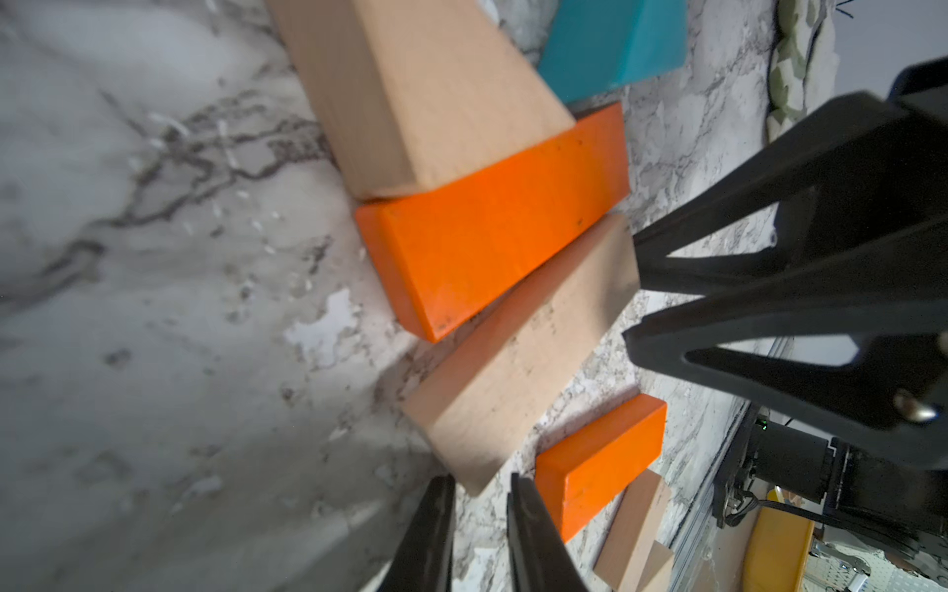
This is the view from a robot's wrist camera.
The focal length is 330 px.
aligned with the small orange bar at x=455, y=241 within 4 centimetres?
no
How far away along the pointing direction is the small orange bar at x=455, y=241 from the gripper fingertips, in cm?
0.6 centimetres
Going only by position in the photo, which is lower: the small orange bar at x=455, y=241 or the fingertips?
the fingertips
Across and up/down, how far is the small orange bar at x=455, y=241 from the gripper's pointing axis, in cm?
0.5 centimetres to the left, then 6.7 centimetres up
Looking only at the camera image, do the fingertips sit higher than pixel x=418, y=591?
yes
